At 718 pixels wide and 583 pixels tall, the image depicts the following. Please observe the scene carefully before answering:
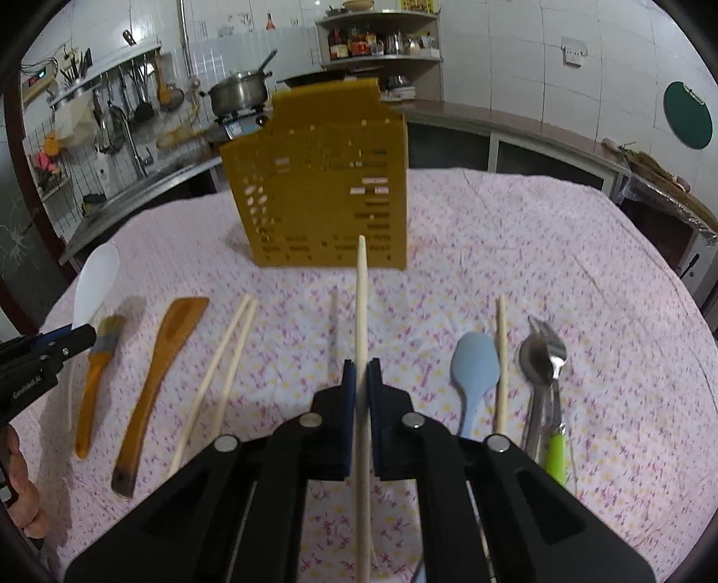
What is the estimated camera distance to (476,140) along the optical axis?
0.97 metres

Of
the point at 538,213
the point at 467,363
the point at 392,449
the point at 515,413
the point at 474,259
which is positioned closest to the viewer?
the point at 392,449

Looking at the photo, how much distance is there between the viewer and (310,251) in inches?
9.89

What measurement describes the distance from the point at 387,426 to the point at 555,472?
11.8 centimetres

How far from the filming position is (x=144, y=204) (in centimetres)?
64.5

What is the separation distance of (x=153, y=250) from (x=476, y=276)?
1.443 feet

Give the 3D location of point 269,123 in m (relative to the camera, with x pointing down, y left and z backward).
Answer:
(-0.175, 0.092, -0.233)

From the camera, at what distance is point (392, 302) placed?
22.0 cm

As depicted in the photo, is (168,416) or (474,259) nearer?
(168,416)

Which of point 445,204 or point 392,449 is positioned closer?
point 392,449

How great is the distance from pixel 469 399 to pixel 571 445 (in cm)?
8.1

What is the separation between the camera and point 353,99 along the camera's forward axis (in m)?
0.21

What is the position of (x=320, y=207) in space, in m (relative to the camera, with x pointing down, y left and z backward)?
(-0.071, 0.032, -0.219)

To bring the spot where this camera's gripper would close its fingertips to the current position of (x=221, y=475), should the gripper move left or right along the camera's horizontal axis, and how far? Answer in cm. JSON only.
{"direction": "left", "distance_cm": 3.7}

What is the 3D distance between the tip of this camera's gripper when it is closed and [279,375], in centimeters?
7.9

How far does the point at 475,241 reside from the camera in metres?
0.27

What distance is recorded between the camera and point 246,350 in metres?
0.20

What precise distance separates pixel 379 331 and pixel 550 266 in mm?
188

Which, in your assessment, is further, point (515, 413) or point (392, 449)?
point (515, 413)

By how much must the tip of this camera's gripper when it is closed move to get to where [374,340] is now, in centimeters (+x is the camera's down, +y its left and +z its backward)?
(-0.4, -0.9, -6.7)

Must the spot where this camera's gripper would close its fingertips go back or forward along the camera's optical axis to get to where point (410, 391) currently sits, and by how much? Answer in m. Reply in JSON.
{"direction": "forward", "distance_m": 0.035}

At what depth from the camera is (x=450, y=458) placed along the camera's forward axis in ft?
0.20

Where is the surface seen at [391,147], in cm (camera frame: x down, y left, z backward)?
(-10.5, -2.3, -17.7)

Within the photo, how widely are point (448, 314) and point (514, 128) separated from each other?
3.335 ft

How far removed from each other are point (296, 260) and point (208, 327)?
10.5 cm

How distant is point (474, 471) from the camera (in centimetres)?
6.5

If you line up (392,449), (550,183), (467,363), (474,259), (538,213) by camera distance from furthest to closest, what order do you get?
(550,183)
(538,213)
(474,259)
(467,363)
(392,449)
